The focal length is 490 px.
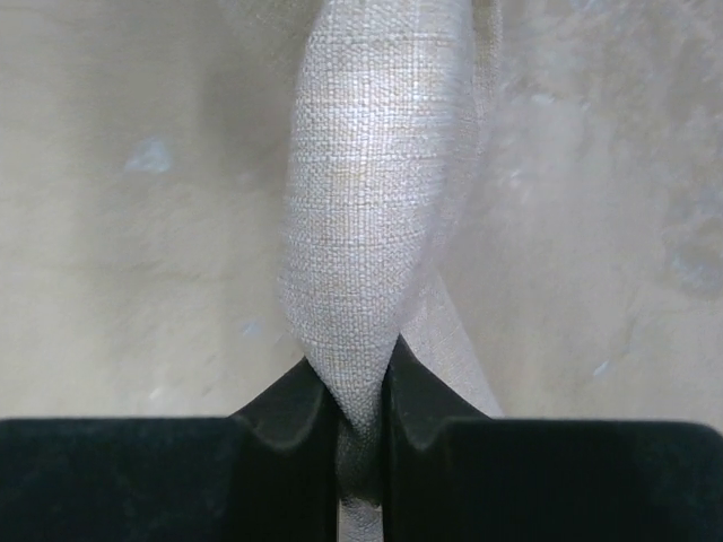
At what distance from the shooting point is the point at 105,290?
204 millimetres

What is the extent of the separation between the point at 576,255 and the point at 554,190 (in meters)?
0.03

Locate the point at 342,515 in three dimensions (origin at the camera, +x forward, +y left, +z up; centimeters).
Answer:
(10.1, 0.4, -5.1)

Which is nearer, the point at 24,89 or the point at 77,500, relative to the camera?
the point at 77,500

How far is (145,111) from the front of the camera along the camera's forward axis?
0.685 ft

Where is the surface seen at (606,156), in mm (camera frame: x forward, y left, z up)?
(212, -106, 50)

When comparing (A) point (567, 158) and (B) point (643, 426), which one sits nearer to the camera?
(B) point (643, 426)

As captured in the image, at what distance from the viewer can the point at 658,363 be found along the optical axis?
0.681ft

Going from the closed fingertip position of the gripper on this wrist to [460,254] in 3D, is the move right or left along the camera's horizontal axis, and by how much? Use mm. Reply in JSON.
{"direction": "right", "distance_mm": 42}

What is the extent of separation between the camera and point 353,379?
0.10 metres

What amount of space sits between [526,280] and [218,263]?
0.13 meters

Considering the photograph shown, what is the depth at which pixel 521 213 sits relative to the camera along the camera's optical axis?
0.21 metres

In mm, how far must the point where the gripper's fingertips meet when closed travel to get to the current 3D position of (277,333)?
66

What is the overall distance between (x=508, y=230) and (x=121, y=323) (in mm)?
168

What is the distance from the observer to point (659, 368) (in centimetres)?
20.7

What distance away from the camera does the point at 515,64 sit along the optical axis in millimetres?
214

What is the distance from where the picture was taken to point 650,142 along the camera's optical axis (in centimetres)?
21.3

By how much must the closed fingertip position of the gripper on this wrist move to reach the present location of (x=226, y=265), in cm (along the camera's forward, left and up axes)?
(5.6, 5.6, 2.0)

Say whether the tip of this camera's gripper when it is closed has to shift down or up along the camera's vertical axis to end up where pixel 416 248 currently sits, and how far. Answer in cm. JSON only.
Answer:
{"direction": "up", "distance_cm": 2.2}

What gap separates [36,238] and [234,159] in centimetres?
8.9

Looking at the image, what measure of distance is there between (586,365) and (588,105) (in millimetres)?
113

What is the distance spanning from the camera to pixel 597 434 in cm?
3.4

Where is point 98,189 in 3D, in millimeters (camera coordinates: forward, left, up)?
(206, 111, 34)

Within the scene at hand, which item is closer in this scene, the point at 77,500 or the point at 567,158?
the point at 77,500

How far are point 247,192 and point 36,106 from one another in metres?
0.10
